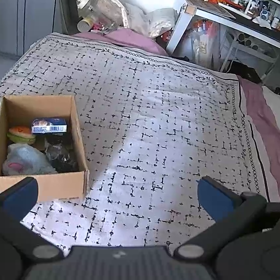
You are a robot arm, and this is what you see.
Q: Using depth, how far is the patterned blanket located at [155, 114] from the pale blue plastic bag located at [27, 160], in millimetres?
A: ~366 mm
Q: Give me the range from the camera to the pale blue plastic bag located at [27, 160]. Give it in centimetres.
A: It's roughly 39.8 cm from the lens.
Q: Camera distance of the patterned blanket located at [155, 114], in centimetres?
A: Looks like 65.8 cm.
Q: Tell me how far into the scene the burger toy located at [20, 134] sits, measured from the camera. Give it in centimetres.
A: About 46.2 cm from the camera.
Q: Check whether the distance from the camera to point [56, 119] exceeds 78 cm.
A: no
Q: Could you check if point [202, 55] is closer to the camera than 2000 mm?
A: yes
